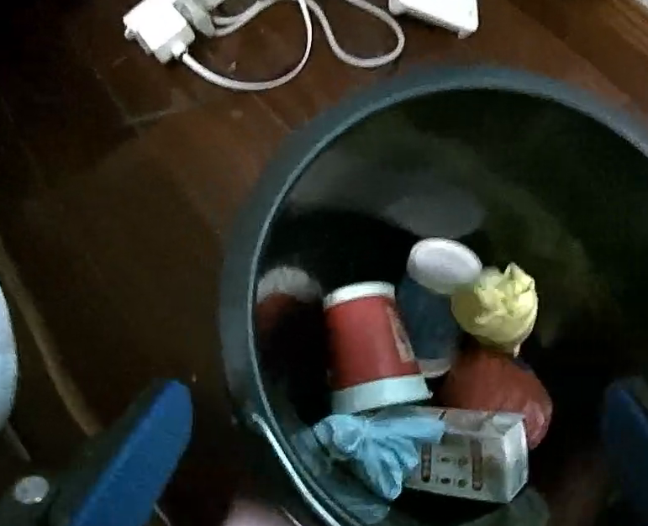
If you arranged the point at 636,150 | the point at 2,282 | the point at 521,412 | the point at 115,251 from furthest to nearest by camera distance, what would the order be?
the point at 115,251 > the point at 2,282 > the point at 521,412 > the point at 636,150

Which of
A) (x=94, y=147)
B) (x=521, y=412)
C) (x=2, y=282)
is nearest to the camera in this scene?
(x=521, y=412)

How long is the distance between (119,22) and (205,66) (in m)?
0.157

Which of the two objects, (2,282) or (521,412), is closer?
(521,412)

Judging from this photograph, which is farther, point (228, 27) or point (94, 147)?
point (228, 27)

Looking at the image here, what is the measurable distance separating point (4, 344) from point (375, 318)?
262mm

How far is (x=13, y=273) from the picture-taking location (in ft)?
1.181

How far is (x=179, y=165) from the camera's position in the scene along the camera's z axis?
19.40 inches

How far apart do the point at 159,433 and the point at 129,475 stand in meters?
0.015

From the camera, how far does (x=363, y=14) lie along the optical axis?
57.4 centimetres

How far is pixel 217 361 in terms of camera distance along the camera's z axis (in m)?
0.424

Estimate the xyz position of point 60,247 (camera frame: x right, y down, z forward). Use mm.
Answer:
(-258, -12, 457)

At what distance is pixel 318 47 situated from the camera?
1.813ft

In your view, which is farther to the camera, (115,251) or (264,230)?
(115,251)

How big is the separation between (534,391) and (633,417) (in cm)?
25.1

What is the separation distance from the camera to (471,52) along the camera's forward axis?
22.03 inches

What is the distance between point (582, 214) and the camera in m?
0.287

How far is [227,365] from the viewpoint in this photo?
0.182 meters

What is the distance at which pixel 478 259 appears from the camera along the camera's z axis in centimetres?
38.3

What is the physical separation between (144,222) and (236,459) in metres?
0.231

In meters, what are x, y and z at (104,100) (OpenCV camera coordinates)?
(-0.251, -0.177, 0.522)

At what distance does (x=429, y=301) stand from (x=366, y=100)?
6.67 inches

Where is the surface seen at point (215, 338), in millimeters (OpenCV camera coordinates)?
(-94, 64, 432)
